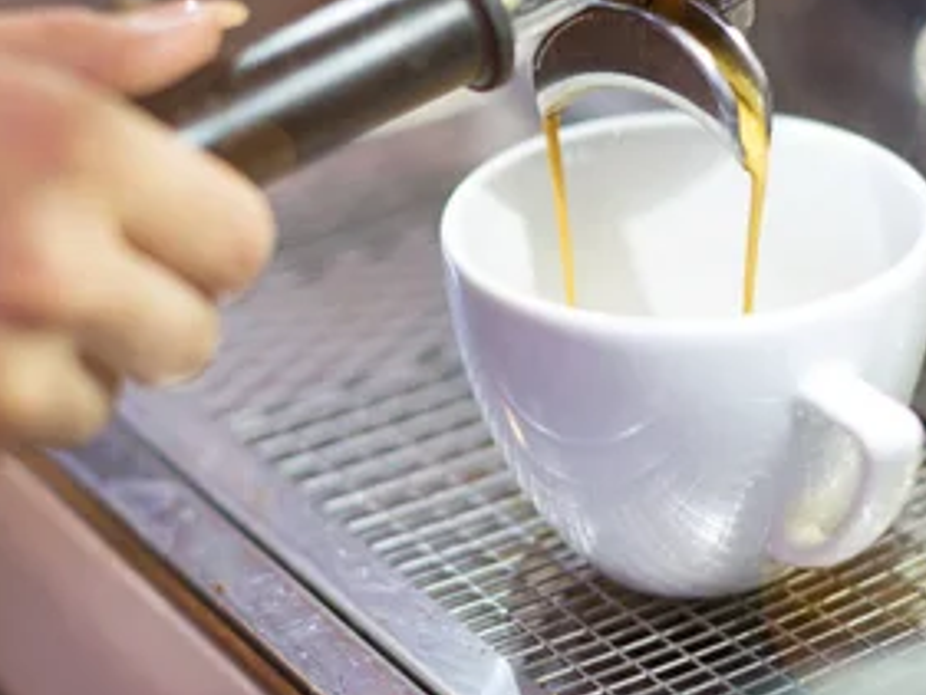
gripper opening for the white ceramic cup: 0.099 m
the white ceramic cup depth from viewpoint: 0.676 m
the portafilter handle at pixel column 350, row 67 depth estimate: 0.639 m
